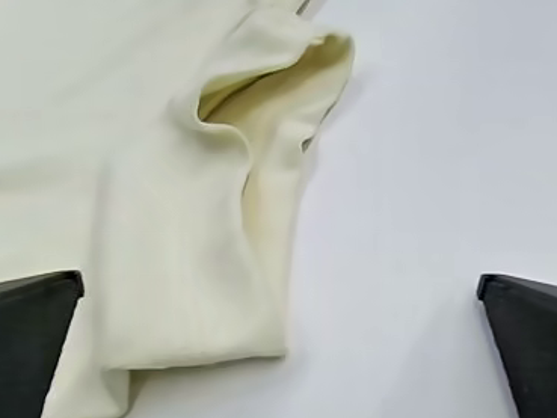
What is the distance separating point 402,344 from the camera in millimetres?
104

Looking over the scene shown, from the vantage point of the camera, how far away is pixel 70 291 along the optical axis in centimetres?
9.5

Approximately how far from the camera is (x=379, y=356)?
4.07 inches

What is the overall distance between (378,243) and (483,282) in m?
0.029

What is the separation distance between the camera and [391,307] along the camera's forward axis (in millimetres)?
110

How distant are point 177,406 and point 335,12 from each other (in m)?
0.158

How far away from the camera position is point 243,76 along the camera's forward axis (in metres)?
0.171

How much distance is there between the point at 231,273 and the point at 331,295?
0.028 m

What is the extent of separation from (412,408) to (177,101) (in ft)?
0.452

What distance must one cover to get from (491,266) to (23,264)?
0.152 m

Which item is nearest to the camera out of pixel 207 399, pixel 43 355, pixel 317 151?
pixel 43 355

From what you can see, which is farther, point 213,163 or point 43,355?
point 213,163

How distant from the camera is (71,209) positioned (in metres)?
0.172

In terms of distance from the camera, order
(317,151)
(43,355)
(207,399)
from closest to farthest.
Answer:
(43,355)
(207,399)
(317,151)

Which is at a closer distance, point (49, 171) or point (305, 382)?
point (305, 382)

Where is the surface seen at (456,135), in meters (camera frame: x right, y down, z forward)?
(0.051, -0.021, 0.135)

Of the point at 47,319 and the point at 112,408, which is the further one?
the point at 112,408

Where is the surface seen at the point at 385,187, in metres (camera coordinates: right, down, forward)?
(0.031, -0.006, 0.132)

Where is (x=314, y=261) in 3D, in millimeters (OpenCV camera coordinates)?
(10, 15, 125)

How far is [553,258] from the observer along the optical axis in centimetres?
10.5

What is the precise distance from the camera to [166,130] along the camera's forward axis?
176mm

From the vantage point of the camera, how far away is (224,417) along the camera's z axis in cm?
10.7

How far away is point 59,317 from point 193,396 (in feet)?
0.132
